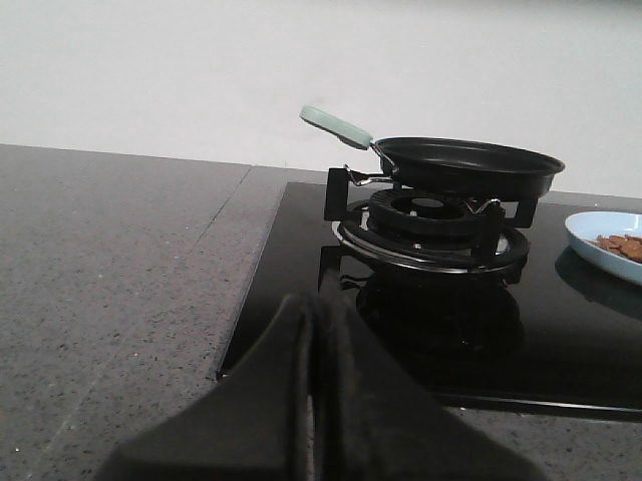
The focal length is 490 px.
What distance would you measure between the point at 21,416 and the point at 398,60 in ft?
2.000

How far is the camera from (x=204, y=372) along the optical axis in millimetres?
264

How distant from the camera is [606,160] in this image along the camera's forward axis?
72.6 cm

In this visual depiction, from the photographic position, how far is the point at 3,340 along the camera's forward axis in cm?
27.9

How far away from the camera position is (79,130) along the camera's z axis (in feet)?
2.400

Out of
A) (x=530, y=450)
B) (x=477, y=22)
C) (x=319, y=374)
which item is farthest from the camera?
(x=477, y=22)

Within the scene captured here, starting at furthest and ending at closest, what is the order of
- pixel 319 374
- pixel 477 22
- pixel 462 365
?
pixel 477 22 → pixel 462 365 → pixel 319 374

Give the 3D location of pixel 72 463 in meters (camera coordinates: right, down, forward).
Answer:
(-0.101, 0.100, 0.202)

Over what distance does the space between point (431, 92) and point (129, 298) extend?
521 mm

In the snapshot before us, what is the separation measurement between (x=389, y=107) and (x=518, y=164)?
0.280 m

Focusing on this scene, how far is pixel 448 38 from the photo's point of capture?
0.679 metres

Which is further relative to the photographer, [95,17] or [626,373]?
[95,17]

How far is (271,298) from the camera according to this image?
0.341m

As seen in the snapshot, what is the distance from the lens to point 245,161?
2.433 ft

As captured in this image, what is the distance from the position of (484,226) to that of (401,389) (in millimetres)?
338

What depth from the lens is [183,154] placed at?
0.740 meters

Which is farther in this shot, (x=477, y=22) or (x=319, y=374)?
(x=477, y=22)

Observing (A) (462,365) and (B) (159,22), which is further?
(B) (159,22)

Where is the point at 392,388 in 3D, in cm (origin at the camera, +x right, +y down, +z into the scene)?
(1.1, 2.7, 7.8)

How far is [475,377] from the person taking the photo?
0.894 feet

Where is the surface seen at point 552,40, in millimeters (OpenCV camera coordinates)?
(314, -243, 676)

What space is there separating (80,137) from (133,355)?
56.1 cm

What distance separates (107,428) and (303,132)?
554 millimetres
